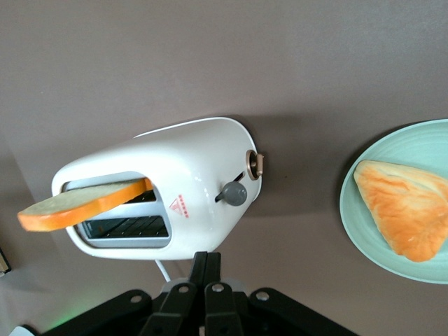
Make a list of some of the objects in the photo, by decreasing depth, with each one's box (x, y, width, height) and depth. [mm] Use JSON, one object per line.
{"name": "light green plate", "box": [340, 120, 108, 164], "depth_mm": 293}
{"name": "bread slice", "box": [354, 160, 94, 102], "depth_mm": 283}
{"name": "white toaster", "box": [52, 118, 210, 142], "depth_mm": 249}
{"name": "bread slice", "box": [18, 178, 133, 53], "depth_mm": 232}

